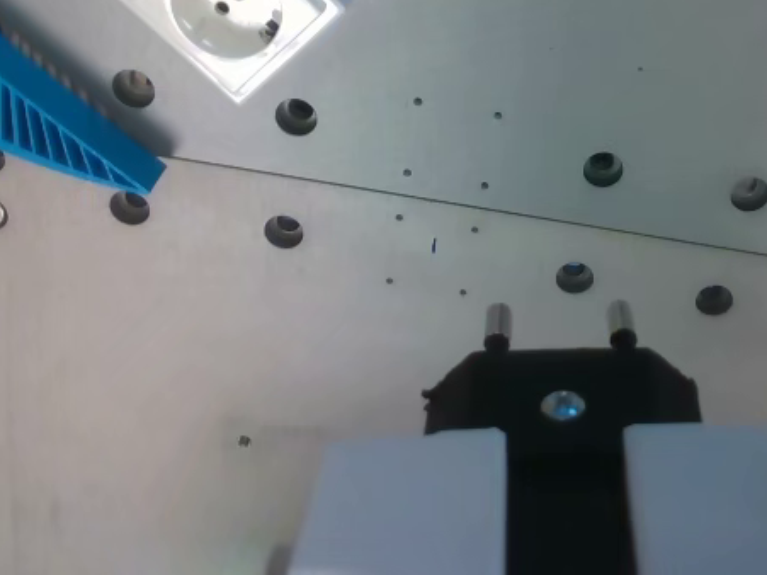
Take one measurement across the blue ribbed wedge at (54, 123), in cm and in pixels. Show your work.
Real size: about 3.6 cm
Edges: (24, 159), (83, 92)
Size in the image = sqrt((83 - 24)^2 + (159 - 92)^2) = 89 px
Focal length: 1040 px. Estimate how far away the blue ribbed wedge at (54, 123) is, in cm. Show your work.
Distance from the camera = focal length * real size / size in the image = 1040 * 3.6 / 89 = 42.1 cm
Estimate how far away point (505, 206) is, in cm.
47.9
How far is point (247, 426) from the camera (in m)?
0.538
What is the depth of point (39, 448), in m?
0.546
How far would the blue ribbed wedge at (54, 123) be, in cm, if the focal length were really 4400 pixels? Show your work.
Distance from the camera = focal length * real size / size in the image = 4400 * 3.6 / 89 = 178.0 cm
